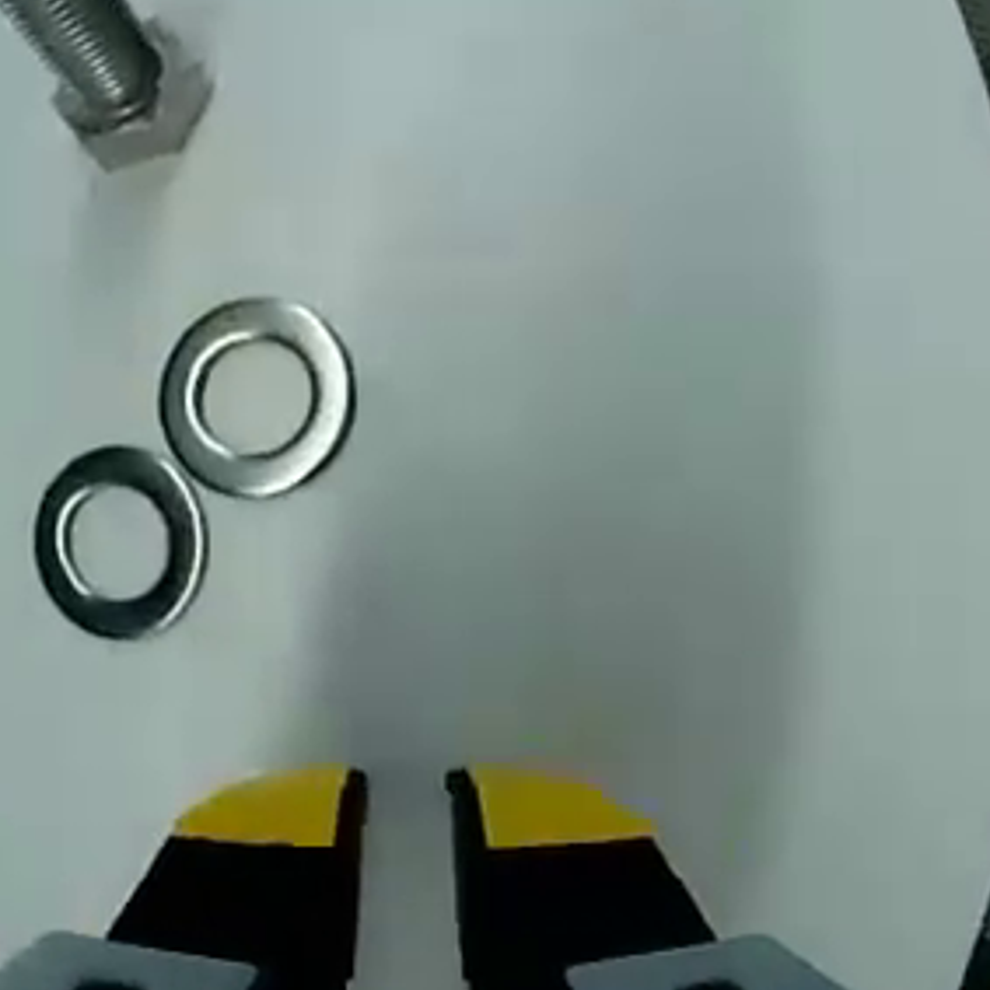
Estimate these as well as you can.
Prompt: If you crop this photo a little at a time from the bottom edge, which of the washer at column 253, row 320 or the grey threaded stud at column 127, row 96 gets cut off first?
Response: The washer

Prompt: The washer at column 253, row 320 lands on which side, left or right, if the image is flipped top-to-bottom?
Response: Left

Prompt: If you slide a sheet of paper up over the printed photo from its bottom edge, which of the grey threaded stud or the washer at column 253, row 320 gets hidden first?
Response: The washer

